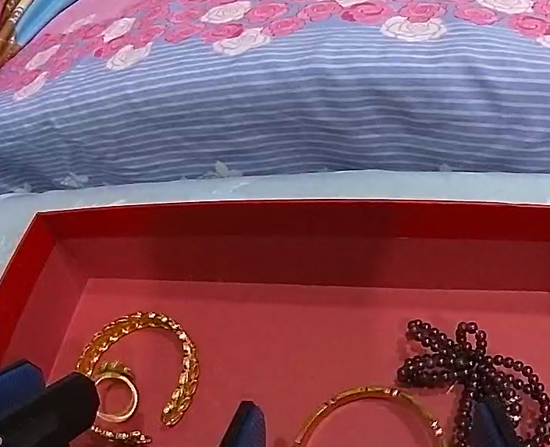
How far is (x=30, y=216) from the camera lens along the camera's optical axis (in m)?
0.303

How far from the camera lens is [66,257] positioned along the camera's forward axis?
21.9 centimetres

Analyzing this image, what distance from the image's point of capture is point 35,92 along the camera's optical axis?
0.348 meters

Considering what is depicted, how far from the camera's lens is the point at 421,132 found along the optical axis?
9.90 inches

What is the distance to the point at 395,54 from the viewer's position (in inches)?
9.77

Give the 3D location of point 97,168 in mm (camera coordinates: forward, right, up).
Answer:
(341, -132, 43)

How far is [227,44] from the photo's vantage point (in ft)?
0.979

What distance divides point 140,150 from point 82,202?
54 millimetres

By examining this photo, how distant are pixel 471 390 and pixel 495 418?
2.18 inches

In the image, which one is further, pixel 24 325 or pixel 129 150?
pixel 129 150

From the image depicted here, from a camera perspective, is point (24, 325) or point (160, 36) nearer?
point (24, 325)

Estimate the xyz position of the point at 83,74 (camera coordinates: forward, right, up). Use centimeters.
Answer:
(33.5, -14.7, 11.4)

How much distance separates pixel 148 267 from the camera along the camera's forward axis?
0.213 meters

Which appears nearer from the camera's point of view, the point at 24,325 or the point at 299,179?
the point at 24,325

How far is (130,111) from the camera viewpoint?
30.5cm

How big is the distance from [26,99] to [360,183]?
0.283 metres

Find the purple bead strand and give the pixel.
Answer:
[474,374]

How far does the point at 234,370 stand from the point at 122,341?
59 mm
